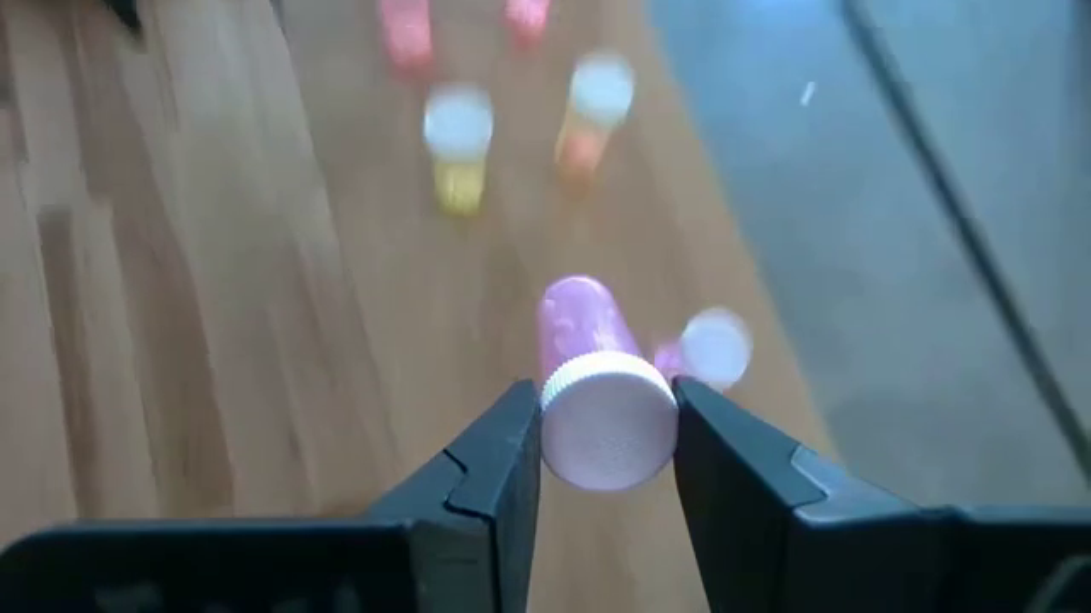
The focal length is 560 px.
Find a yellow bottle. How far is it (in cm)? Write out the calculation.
Location: (459, 152)
Edges: (428, 149), (488, 149)
Span in the image = 488 − 428 = 60 px
True span ≈ 2.3 cm
Distance = focal length × true span ÷ span in the image = 560 × 2.3 ÷ 60 = 21.5 cm
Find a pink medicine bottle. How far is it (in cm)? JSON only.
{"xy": [594, 389], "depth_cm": 9.5}
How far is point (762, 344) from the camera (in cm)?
27.8
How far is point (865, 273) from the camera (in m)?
1.429
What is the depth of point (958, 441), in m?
1.342
